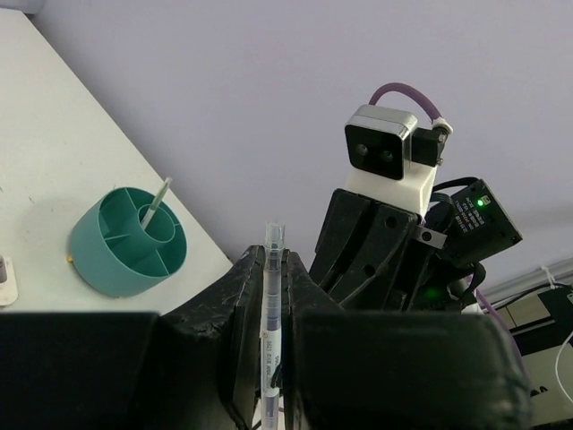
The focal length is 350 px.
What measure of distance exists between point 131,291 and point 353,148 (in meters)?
0.411

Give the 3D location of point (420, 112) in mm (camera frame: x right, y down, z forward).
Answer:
(239, -188, 623)

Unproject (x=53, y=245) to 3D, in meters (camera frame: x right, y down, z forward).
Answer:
(-0.326, 0.037, 0.487)

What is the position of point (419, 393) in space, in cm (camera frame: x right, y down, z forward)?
(1.1, 1.5, 3.0)

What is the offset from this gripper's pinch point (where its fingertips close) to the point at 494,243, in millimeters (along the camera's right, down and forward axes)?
(166, 3, 118)

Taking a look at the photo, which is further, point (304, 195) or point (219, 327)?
point (304, 195)

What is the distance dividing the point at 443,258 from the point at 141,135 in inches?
26.81

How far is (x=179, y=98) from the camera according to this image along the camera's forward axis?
2.340 feet

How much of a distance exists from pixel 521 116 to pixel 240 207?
1.837 ft

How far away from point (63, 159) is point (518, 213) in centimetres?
81.7

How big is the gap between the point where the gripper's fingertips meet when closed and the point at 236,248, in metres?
0.695

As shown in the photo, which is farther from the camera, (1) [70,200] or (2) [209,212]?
(2) [209,212]

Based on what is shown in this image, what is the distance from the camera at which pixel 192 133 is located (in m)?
0.737

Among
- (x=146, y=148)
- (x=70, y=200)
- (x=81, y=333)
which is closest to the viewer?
(x=81, y=333)

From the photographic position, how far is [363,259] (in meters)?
0.214

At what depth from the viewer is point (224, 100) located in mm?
698

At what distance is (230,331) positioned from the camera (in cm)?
6.3

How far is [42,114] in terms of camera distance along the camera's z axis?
579 millimetres

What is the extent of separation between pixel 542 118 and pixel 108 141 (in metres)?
0.779

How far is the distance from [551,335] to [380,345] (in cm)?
367.0

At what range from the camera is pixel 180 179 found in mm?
785

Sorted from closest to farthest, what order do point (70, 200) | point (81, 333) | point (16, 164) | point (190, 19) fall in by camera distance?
1. point (81, 333)
2. point (16, 164)
3. point (70, 200)
4. point (190, 19)

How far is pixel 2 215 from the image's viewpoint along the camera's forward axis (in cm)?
45.1

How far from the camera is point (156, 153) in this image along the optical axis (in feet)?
2.526

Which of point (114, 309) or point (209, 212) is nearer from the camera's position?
point (114, 309)

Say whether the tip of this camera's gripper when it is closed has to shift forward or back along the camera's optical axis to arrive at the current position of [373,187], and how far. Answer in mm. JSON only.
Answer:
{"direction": "forward", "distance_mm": 97}

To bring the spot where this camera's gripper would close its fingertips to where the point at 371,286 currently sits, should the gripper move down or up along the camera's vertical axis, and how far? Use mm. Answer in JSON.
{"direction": "down", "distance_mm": 26}
